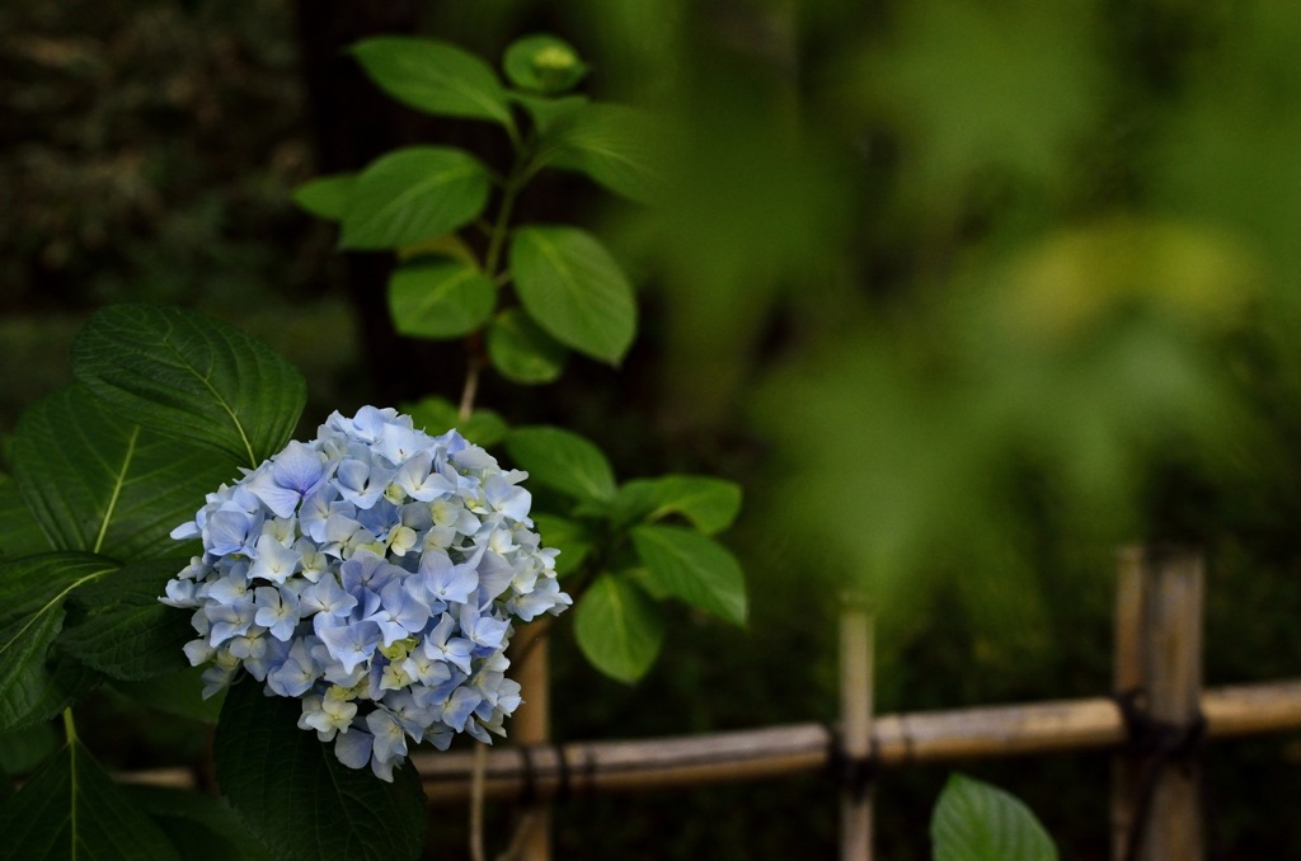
1. How wide is the knotted rope on bamboo at pixel column 851, row 765, so I know how far to open the claw (cm)?
3.4
2. Width across the green leaf at pixel column 191, row 380, please. I need it in cm.
9.6
3. How far off is the plant stem at pixel column 502, row 222 from the knotted rope on bamboo at pixel column 851, row 765 (cm)?
40.6
